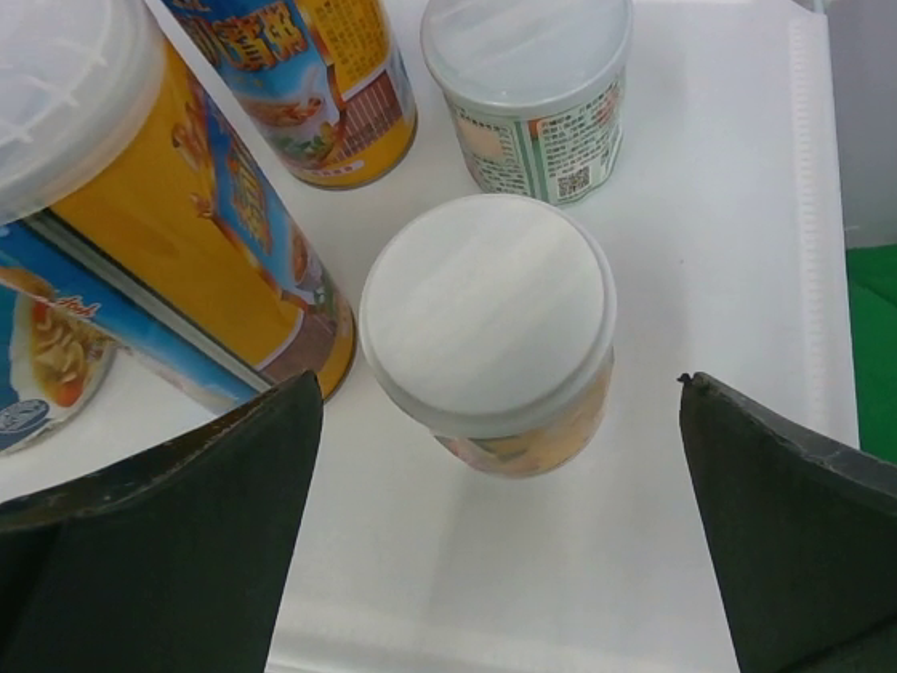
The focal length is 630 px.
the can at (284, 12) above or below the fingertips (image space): Above
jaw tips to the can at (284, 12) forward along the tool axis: 10.6 centimetres
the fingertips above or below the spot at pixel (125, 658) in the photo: Above
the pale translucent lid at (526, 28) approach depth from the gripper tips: 11.4 centimetres
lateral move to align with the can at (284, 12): Left by 6.3 centimetres
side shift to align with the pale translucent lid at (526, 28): Right by 0.9 centimetres
